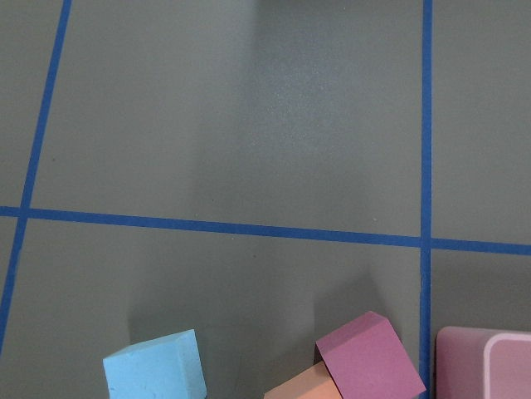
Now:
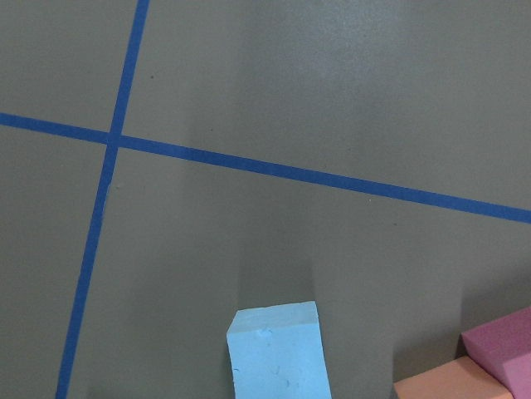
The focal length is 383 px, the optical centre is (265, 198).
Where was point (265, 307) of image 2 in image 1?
[153, 339]
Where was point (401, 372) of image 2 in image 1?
[269, 382]
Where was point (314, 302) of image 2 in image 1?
[193, 330]
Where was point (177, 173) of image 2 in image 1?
[76, 234]
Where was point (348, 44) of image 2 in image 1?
[205, 120]
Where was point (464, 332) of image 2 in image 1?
[317, 340]
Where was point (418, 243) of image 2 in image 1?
[274, 270]
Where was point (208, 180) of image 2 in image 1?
[102, 237]
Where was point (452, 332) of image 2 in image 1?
[310, 341]
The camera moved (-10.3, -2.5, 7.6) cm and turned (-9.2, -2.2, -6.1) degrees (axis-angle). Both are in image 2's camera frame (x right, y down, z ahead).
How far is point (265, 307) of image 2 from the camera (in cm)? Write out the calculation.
In image 1: (153, 339)
Lens distortion: small
Corrected for the turn = (153, 339) rotated by (9.2, 2.2, 6.1) degrees = (163, 260)
Shift in x = 163 - 265 = -102 px
Pixels from centre = 163 - 265 = -102 px
Depth = (focal length · move right - pixels from centre · move ahead) / shift = (383 · (-10.3) - (-102) · 7.6) / (-102) = (-3944.9 - (-775.2)) / (-102) = -3169.7 / (-102) = 31.1 cm
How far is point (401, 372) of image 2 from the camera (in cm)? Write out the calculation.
In image 1: (269, 382)
Lens distortion: small
Corrected for the turn = (269, 382) rotated by (9.2, 2.2, 6.1) degrees = (268, 311)
Shift in x = 268 - 401 = -133 px
Pixels from centre = 268 - 265 = 3 px
Depth = (focal length · move right - pixels from centre · move ahead) / shift = (383 · (-10.3) - 3 · 7.6) / (-133) = (-3944.9 - 22.8) / (-133) = -3967.7 / (-133) = 29.8 cm
